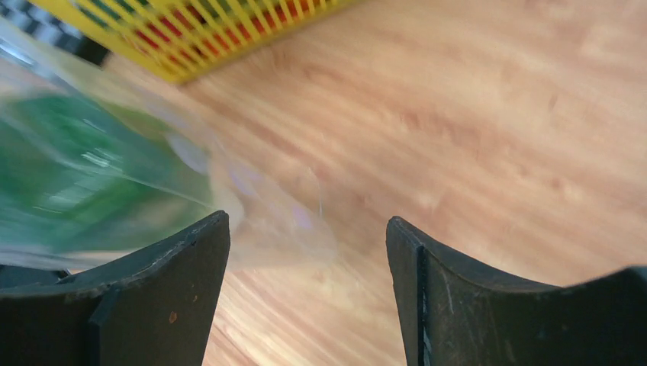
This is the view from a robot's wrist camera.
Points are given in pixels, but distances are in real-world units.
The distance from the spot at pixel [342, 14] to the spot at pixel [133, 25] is 233 millimetres.
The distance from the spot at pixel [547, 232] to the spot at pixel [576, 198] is 41 millimetres.
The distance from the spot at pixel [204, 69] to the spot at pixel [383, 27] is 226 millimetres.
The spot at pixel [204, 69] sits 411 millimetres from the camera.
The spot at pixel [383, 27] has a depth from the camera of 385 millimetres.
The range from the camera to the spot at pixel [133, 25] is 314 millimetres.
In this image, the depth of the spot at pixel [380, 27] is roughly 386 millimetres.
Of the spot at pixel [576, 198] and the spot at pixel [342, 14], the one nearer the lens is the spot at pixel [576, 198].
